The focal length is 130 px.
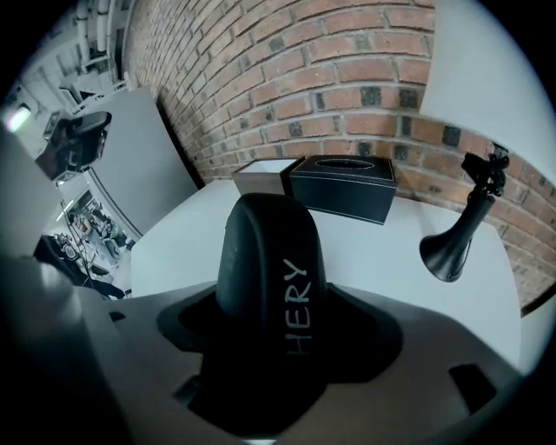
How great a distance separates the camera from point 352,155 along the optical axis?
0.277 metres

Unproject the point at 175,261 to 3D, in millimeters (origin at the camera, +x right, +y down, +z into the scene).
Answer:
(-283, 115, 301)

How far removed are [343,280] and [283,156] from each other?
382 mm

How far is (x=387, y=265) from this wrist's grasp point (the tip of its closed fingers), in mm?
195

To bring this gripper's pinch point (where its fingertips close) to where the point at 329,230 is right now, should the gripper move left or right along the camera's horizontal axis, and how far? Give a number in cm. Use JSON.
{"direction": "right", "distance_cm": 11.0}

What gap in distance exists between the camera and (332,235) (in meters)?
0.240

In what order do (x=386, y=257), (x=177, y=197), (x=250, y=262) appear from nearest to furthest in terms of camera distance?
(x=250, y=262) < (x=386, y=257) < (x=177, y=197)

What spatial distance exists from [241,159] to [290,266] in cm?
55.1

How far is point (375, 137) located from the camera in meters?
0.223

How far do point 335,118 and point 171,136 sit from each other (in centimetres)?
115.6

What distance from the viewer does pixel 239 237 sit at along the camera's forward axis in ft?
0.296

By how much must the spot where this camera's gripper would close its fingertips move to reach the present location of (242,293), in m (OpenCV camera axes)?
(-0.015, -0.007, -0.032)

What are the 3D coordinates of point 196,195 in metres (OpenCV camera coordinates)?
(-0.449, -0.137, 0.651)

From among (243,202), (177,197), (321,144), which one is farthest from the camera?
(177,197)

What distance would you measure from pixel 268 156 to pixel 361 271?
0.435 metres

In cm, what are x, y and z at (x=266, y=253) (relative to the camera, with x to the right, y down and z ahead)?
(-0.8, 2.1, 8.2)

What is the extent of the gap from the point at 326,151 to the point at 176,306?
396 mm

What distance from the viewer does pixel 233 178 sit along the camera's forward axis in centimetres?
40.1

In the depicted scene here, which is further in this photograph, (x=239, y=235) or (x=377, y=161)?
(x=377, y=161)

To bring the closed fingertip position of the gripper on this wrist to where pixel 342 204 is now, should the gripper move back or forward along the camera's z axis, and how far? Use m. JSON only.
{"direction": "forward", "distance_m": 0.140}

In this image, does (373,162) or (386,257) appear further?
(373,162)

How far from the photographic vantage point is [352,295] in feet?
0.272

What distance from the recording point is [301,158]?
0.335 metres

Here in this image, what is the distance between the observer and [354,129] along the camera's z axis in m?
0.239

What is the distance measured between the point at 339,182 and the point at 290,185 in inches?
4.99

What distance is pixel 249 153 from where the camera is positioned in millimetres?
472

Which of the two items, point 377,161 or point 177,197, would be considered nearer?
point 377,161
